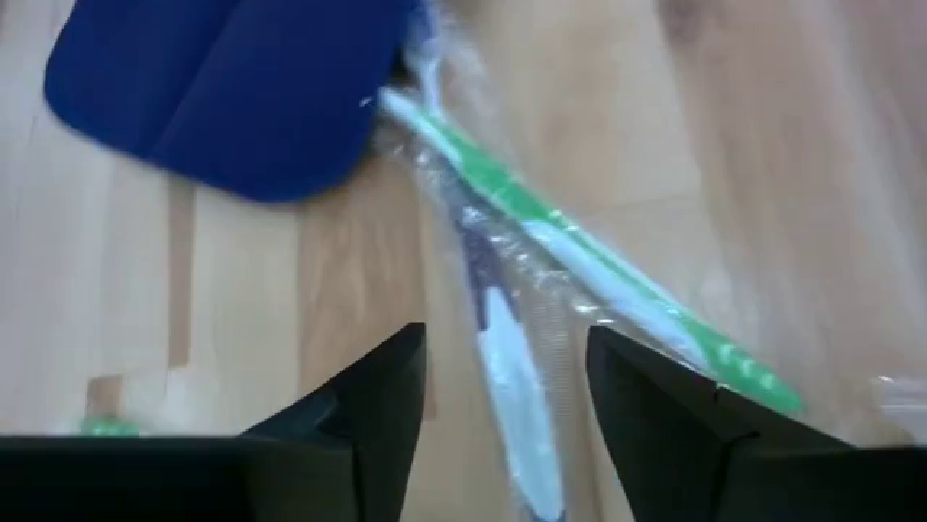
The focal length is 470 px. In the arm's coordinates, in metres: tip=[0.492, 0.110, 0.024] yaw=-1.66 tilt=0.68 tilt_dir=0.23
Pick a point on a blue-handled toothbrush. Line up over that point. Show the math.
Blue-handled toothbrush: pixel (498, 341)
Going straight down, the gripper lands at: (525, 354)
Error right in the image ≈ -0.007 m
Error up in the image ≈ 0.003 m
Image right, in the arm's axes = (cos(yaw), sin(yaw)) = (cos(-1.66), sin(-1.66)) = (-0.089, -0.996)
Image up, in the arm's axes = (-sin(yaw), cos(yaw)) = (0.996, -0.089)
Move = error right * image right + error up * image up = -0.007 * (-0.089, -0.996) + 0.003 * (0.996, -0.089) = (0.004, 0.007) m
Goal = tip + move = (0.492, 0.110) + (0.004, 0.007) = (0.496, 0.117) m
Distance to move = sqrt(0.004^2 + 0.007^2) = 0.008 m
Already lined up (within 0.02 m)? 0.008 < 0.02, so yes
